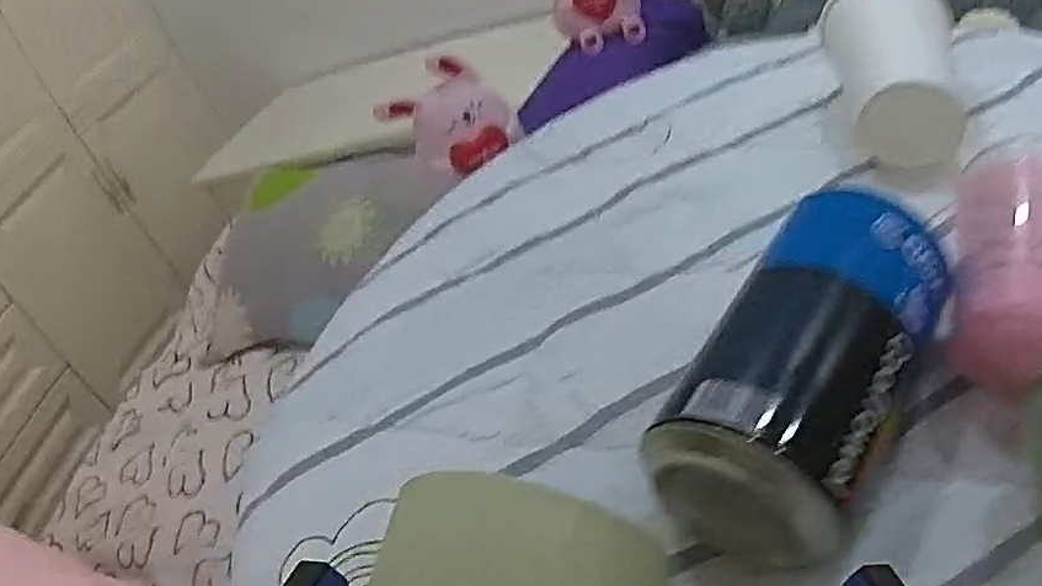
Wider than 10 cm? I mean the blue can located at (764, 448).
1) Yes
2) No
2)
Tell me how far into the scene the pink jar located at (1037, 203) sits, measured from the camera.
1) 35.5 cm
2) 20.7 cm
2)
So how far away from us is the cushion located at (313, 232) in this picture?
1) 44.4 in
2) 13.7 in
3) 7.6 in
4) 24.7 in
1)
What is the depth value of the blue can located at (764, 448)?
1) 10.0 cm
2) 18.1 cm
2)
